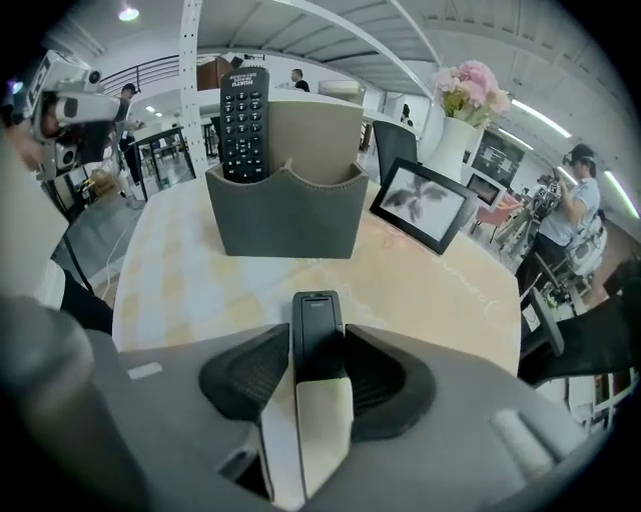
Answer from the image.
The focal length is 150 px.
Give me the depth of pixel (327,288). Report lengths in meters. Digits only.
0.160

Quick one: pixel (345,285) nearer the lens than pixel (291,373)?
No

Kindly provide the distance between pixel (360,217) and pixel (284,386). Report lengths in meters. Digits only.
0.173

